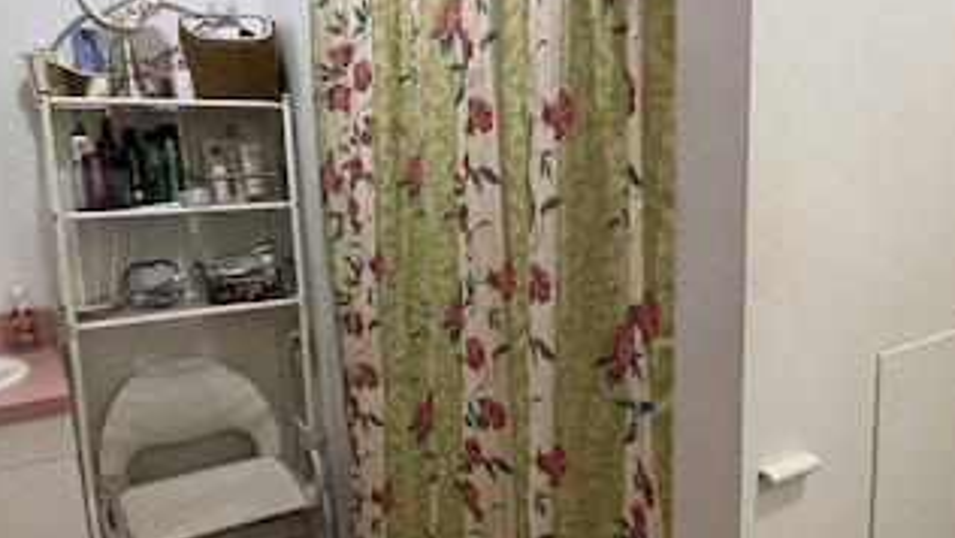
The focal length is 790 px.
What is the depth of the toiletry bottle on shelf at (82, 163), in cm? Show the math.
Endpoints: (81, 127), (86, 210)
Physical size ~ 22.2 cm
Size in the image = sqrt((86 - 81)**2 + (210 - 127)**2) = 83 px
Distance = focal length * physical size / size in the image = 790 * 22.2 / 83 = 211.3 cm
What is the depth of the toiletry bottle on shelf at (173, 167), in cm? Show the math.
Endpoints: (167, 123), (178, 201)
Physical size ~ 22.1 cm
Size in the image = sqrt((178 - 167)**2 + (201 - 123)**2) = 79 px
Distance = focal length * physical size / size in the image = 790 * 22.1 / 79 = 221.0 cm
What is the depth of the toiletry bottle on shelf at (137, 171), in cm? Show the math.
Endpoints: (129, 127), (143, 204)
Physical size ~ 21.5 cm
Size in the image = sqrt((143 - 129)**2 + (204 - 127)**2) = 78 px
Distance = focal length * physical size / size in the image = 790 * 21.5 / 78 = 217.8 cm
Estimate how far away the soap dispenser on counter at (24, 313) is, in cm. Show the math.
Endpoints: (17, 276), (24, 350)
Physical size ~ 20.2 cm
Size in the image = sqrt((24 - 17)**2 + (350 - 276)**2) = 74 px
Distance = focal length * physical size / size in the image = 790 * 20.2 / 74 = 215.6 cm
